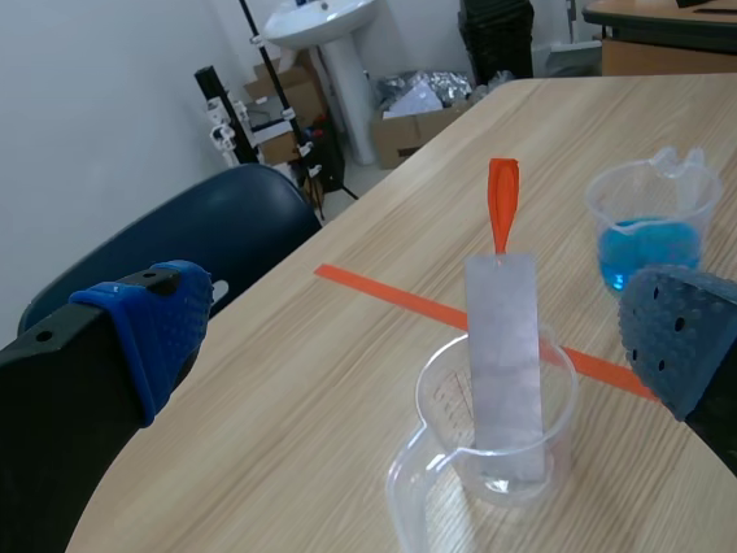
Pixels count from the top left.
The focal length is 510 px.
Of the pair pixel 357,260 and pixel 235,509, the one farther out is pixel 357,260.
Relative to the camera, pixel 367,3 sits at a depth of 2.118 meters.
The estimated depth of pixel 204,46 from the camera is 2.083 meters.
